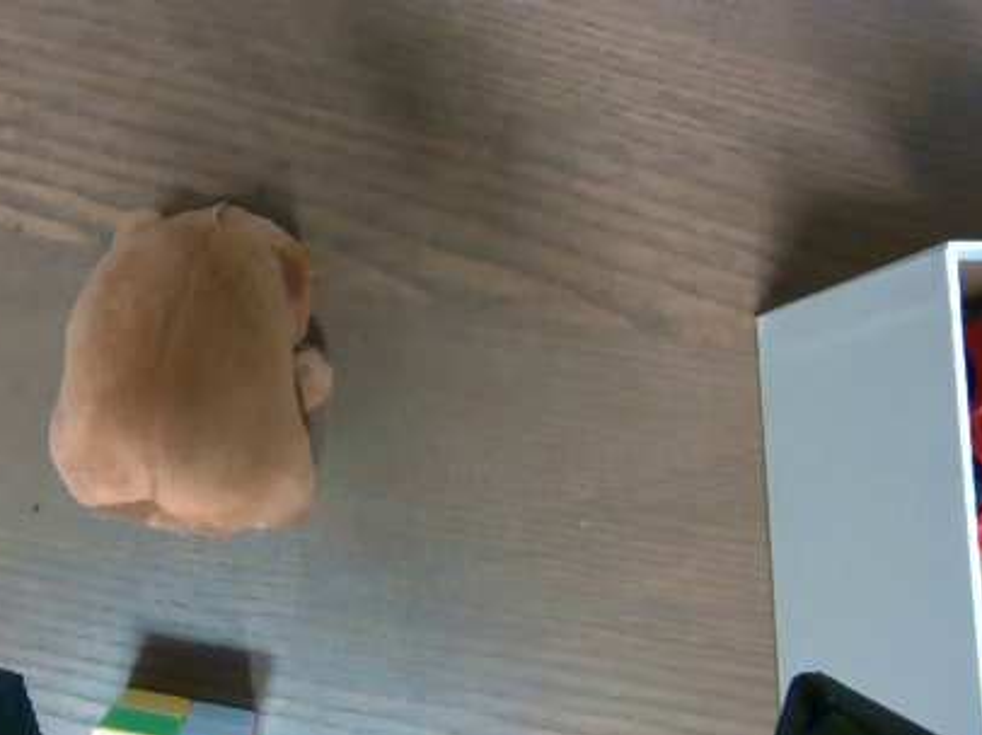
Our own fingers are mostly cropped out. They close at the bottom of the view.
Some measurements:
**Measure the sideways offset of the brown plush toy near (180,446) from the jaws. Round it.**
6 cm left.

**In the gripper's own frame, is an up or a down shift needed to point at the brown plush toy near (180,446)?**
Down.

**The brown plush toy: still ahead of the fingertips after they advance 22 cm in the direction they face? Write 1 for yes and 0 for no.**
0

